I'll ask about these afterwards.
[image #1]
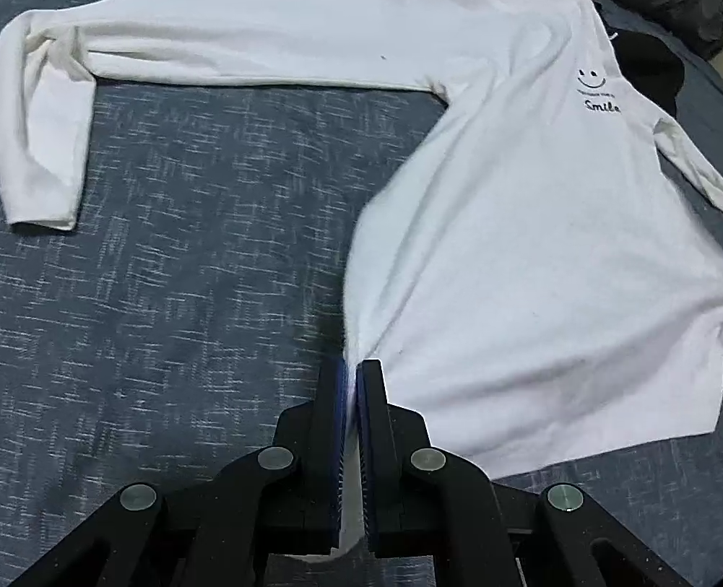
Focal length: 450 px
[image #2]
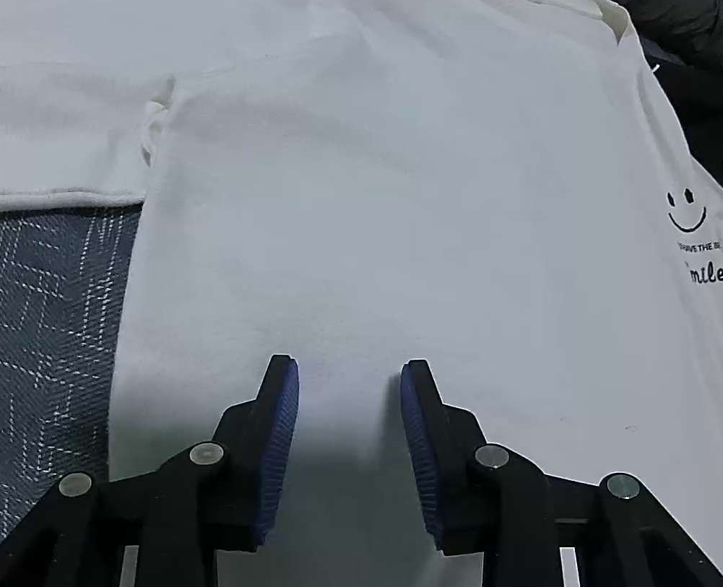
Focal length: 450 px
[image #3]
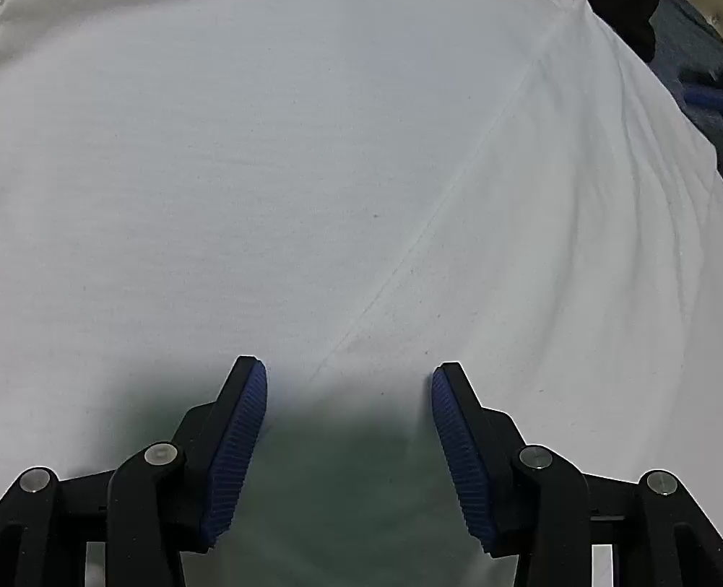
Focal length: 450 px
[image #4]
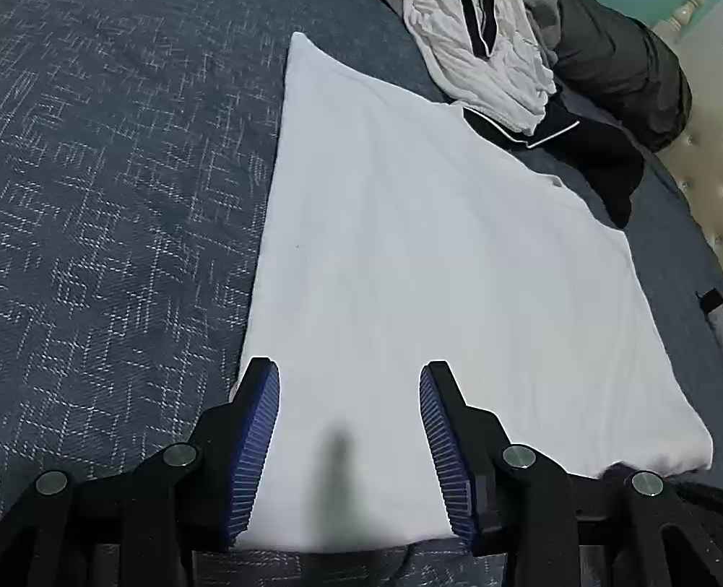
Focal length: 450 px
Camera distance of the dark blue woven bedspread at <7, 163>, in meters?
Estimated at 0.137m.
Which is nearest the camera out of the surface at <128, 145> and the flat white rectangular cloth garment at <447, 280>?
The surface at <128, 145> is nearer the lens.
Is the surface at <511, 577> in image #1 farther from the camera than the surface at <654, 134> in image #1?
no
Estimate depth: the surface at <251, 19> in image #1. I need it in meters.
0.293m, roughly.
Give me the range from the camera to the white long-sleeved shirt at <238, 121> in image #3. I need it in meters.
That's 0.137m.
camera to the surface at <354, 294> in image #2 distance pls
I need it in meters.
About 0.138m from the camera.
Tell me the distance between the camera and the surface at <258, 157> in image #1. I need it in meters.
Around 0.257m.
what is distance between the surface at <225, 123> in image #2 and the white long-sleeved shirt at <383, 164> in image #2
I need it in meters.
The distance is about 0.060m.
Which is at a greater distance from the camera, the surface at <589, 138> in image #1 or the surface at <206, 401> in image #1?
The surface at <589, 138> in image #1 is the more distant one.
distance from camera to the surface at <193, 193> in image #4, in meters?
0.193m or so.
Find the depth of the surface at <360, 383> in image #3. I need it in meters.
0.119m, roughly.
